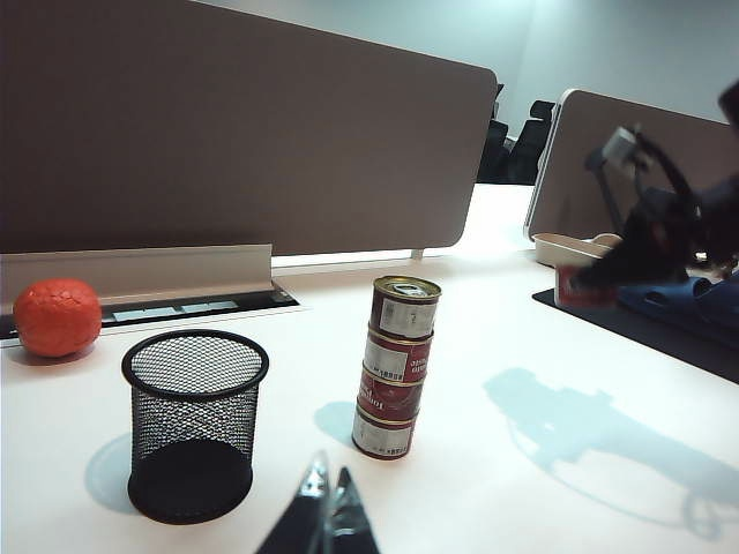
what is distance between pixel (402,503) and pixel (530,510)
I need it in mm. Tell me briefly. The distance of pixel (402,503) from pixel (530,510) is about 99 millimeters.
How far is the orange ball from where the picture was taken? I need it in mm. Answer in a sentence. The distance from the camera to the orange ball comes out to 461 millimeters.
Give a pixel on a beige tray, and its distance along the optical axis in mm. (572,245), 1115 millimeters
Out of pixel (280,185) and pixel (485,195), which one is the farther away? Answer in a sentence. Comparing how far pixel (280,185) and pixel (485,195) are from the camera, the farther is pixel (485,195).
